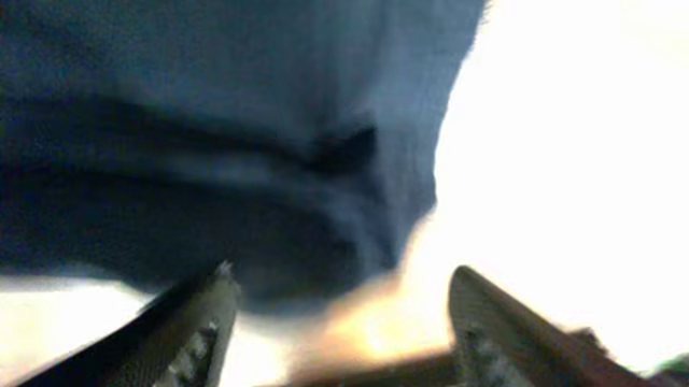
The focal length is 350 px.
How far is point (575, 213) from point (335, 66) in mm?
186

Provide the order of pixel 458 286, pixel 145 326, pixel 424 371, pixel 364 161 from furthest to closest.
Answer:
pixel 424 371 → pixel 364 161 → pixel 458 286 → pixel 145 326

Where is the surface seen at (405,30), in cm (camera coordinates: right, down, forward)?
(2.9, -7.4, 15.9)

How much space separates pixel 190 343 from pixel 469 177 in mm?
178

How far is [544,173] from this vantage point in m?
0.21

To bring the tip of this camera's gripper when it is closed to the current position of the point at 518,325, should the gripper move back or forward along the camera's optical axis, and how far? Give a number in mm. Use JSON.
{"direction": "back", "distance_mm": 34}

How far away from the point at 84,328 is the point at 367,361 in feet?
0.77

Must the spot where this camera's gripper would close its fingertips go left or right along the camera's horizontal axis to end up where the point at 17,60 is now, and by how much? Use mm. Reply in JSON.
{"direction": "left", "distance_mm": 143}

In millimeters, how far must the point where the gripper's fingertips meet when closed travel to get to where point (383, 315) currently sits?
198

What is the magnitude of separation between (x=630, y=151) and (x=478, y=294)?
19.5 cm

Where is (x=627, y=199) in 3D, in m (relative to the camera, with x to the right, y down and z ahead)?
(0.186, 0.005, 0.225)

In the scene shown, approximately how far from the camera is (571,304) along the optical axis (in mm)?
287

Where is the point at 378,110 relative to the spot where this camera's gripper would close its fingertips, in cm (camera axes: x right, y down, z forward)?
(1.9, -7.7, 8.6)

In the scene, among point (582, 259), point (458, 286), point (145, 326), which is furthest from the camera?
point (582, 259)

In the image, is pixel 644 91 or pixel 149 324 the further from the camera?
pixel 644 91

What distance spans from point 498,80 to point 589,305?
0.23 metres

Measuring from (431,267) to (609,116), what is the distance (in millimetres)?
140

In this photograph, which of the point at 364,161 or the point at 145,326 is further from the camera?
the point at 364,161

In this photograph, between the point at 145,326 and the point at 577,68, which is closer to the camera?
the point at 145,326

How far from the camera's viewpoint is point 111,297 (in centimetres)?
24.9

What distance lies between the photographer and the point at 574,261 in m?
0.26

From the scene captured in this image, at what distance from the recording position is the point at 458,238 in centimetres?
23.5

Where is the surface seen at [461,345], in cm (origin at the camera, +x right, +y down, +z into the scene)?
(3.0, 3.9, 8.8)

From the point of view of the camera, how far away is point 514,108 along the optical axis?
184 millimetres

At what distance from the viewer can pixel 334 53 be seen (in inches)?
6.42

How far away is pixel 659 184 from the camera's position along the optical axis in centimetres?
22.0

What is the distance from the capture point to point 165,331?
0.06 m
